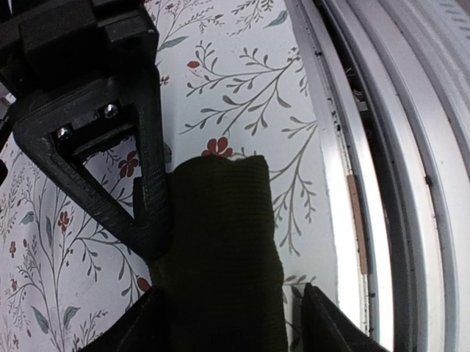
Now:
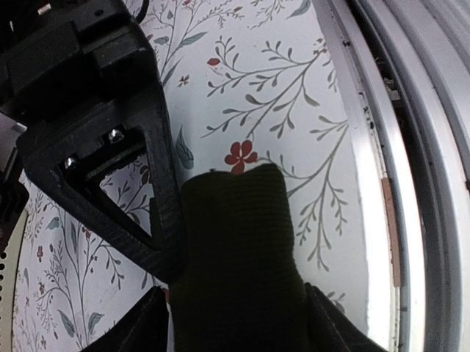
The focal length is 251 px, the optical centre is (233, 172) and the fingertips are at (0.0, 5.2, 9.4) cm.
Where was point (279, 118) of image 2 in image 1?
[253, 118]
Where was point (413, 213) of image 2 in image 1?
[376, 207]
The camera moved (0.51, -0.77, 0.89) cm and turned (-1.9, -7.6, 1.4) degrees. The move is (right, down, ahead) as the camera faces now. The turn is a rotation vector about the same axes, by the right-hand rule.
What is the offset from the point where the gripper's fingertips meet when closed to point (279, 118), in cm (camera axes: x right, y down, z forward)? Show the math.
In image 1: (253, 118)
Lens distortion: small
With the camera's turn undone = (253, 118) rotated by (1.9, 7.6, -1.4) degrees = (286, 107)
Shift in y = 107 - 118 = -11 px
Pixels from centre = 107 - 172 = -65 px
Depth = (focal length · move down - pixels from centre · move ahead) / shift = (251 · (-0.77) - (-65) · 0.89) / (-11) = (-193.27 - (-57.85)) / (-11) = -135.42 / (-11) = 12.3 cm
Right of the camera = (x - centre x) · depth / focal length = (279 - 233) · 12.3 / 251 = 2.3 cm
Down from the camera = (y - centre y) · depth / focal length = (118 - 172) · 12.3 / 251 = -2.6 cm
From the fingertips = (right, down, depth) - fingertips = (2.3, -2.6, 12.3) - (0.0, 5.2, 9.4) = (2.3, -7.8, 2.9) cm
Between the fingers? no
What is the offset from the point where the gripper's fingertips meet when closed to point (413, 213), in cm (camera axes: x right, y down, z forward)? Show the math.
In image 1: (376, 207)
Lens distortion: too large to triangulate
Depth by eye ≈ 10.1 cm
Right of the camera ≈ 8.9 cm
Down from the camera ≈ 2.0 cm
From the fingertips = (right, down, depth) - fingertips = (8.9, 2.0, 10.1) - (0.0, 5.2, 9.4) = (8.9, -3.2, 0.7) cm
Between the fingers? no
